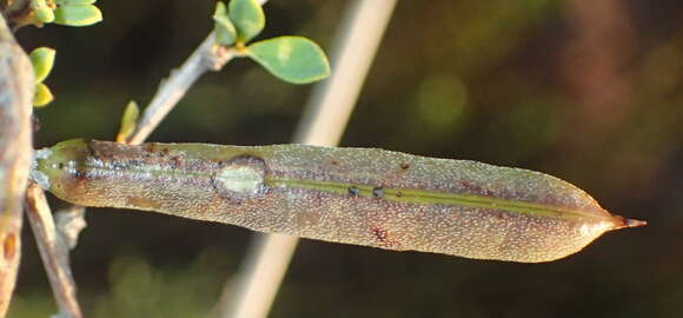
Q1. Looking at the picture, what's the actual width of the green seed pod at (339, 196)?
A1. About 0.006 m

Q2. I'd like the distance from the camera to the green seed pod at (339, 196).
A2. About 0.075 m

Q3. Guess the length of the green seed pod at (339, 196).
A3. About 0.039 m

